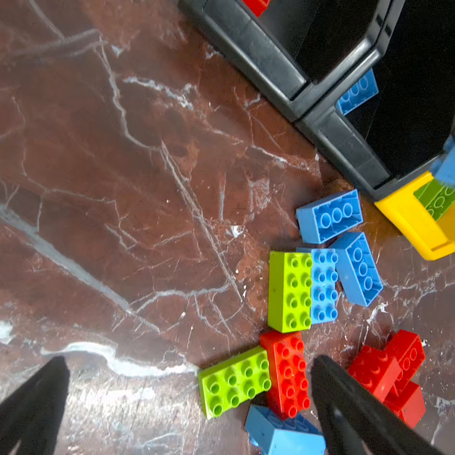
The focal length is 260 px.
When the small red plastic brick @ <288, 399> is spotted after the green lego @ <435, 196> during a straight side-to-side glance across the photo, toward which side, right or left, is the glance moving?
left

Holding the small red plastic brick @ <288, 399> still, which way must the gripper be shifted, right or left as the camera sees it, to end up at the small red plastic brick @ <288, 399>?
right

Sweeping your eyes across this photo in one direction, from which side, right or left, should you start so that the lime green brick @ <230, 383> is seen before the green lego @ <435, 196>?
left

